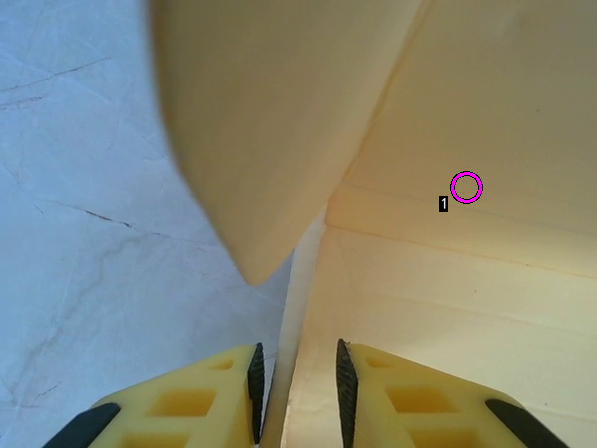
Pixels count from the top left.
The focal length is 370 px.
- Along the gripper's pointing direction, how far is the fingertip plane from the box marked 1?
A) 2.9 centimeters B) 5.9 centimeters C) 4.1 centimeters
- B)
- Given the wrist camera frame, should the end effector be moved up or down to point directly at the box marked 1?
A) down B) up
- B)
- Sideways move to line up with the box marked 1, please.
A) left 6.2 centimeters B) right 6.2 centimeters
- B)
